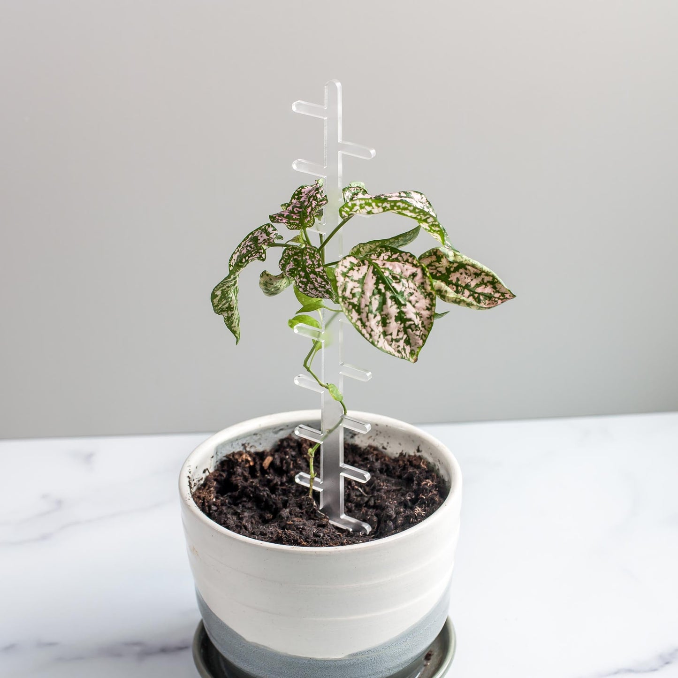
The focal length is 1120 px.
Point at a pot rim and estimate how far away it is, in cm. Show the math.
Location: (303, 415)
Edge pixels: (179, 475), (460, 481)
Span in pixels = sqrt((460 - 179)^2 + (481 - 475)^2) = 281 px
True span ≈ 13.2 cm
Depth = focal length * true span / span in pixels = 1120 * 13.2 / 281 = 52.6 cm
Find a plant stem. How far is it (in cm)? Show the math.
Location: (323, 385)
Edge pixels: (312, 496), (327, 308)
Span in pixels = sqrt((327 - 312)^2 + (496 - 308)^2) = 189 px
True span ≈ 8.5 cm
Depth = focal length * true span / span in pixels = 1120 * 8.5 / 189 = 50.4 cm
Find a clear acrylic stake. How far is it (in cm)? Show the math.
Location: (333, 331)
Edge pixels: (329, 83), (336, 524)
Span in pixels = sqrt((336 - 329)^2 + (524 - 83)^2) = 441 px
True span ≈ 19.8 cm
Depth = focal length * true span / span in pixels = 1120 * 19.8 / 441 = 50.3 cm
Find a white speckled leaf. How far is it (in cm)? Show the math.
Location: (234, 268)
Edge pixels: (224, 321), (264, 224)
Span in pixels = sqrt((264 - 224)^2 + (321 - 224)^2) = 105 px
True span ≈ 4.6 cm
Depth = focal length * true span / span in pixels = 1120 * 4.6 / 105 = 49.1 cm
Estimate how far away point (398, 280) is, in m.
0.430
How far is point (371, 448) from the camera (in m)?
0.564
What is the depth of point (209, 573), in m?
0.481
